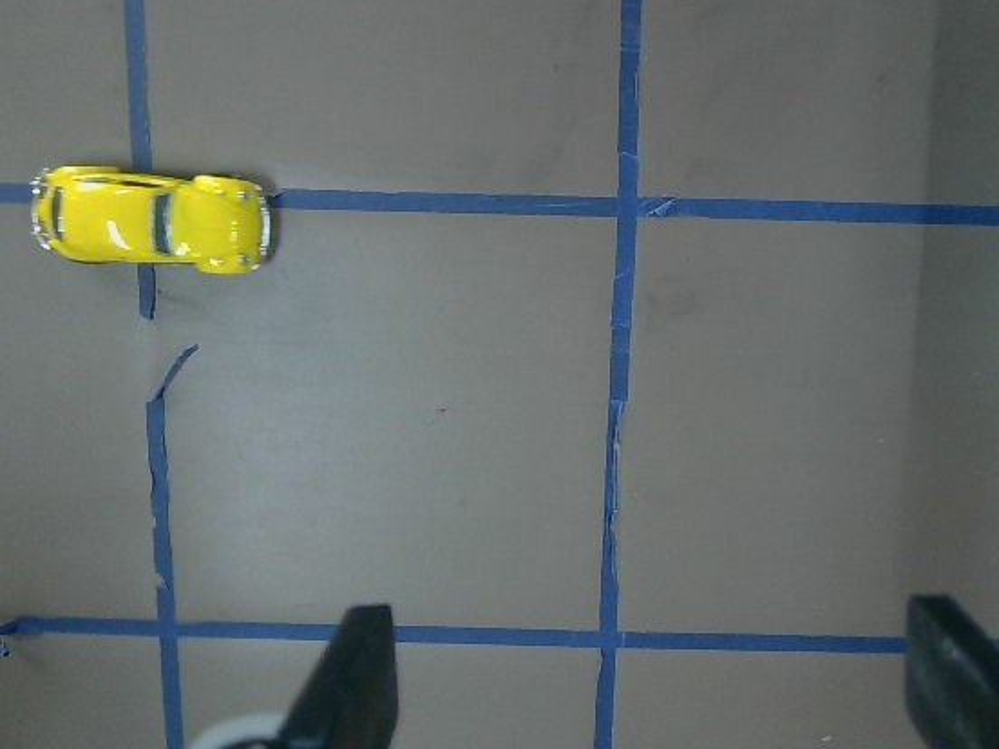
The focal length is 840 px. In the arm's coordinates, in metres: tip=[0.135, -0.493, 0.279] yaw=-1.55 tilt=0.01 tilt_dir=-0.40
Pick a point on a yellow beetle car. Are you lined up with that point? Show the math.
Yellow beetle car: pixel (95, 214)
Spot straight below the gripper: (606, 367)
Gap right in the picture ≈ -0.242 m
Gap up in the picture ≈ 0.086 m
Picture right, in the arm's axes = (cos(yaw), sin(yaw)) = (cos(-1.55), sin(-1.55)) = (0.021, -1.000)
Picture up, in the arm's axes = (-sin(yaw), cos(yaw)) = (1.000, 0.021)
Move = gap right * picture right + gap up * picture up = -0.242 * (0.021, -1.000) + 0.086 * (1.000, 0.021) = (0.081, 0.244) m
Goal = tip + move = (0.135, -0.493) + (0.081, 0.244) = (0.216, -0.249) m
Distance to move = sqrt(0.081^2 + 0.244^2) = 0.257 m
Lined up (within 0.02 m)? 0.257 >= 0.02, so no
